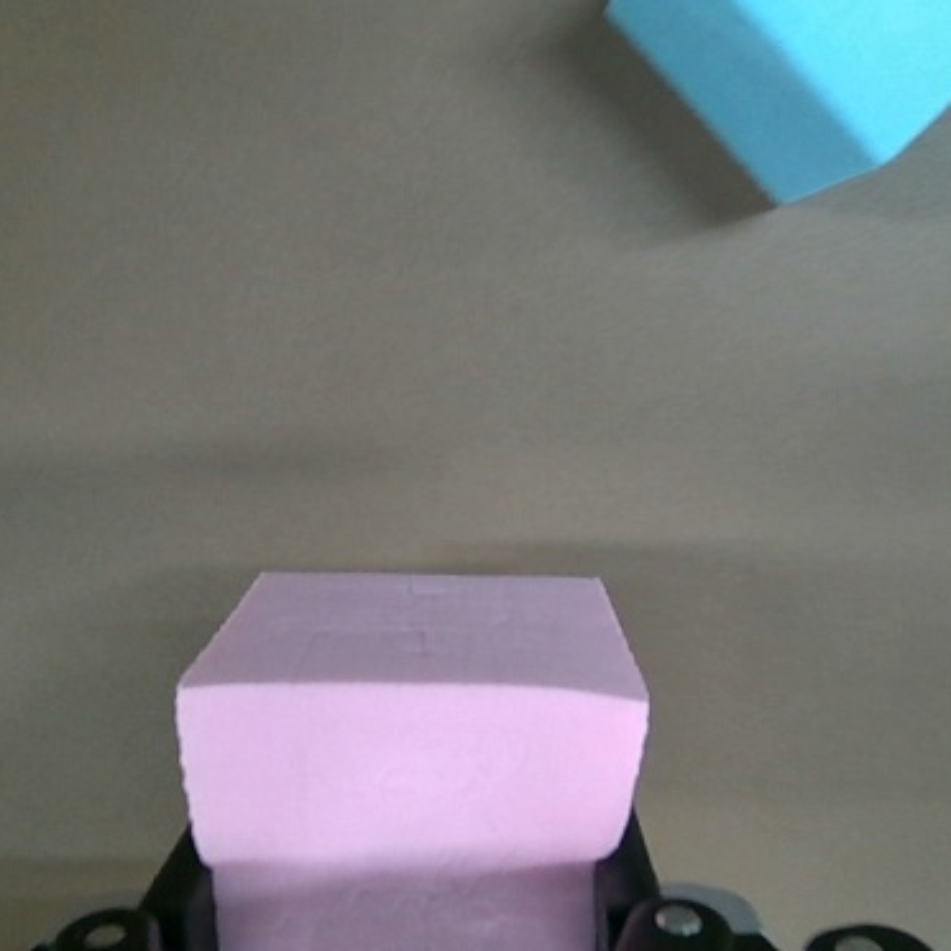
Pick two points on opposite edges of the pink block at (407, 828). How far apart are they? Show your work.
True size ≈ 5.5 cm
Edge pixels: (193, 828), (622, 828)
Size in pixels = 622 - 193 = 429 px
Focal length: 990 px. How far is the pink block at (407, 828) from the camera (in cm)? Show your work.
Distance from the camera = focal length · true size / size in pixels = 990 · 5.5 / 429 = 12.7 cm
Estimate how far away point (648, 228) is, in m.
0.23
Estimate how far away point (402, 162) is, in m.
0.23
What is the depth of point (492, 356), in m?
0.23
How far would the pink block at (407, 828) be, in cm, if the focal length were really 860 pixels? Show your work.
Distance from the camera = focal length · true size / size in pixels = 860 · 5.5 / 429 = 11.0 cm
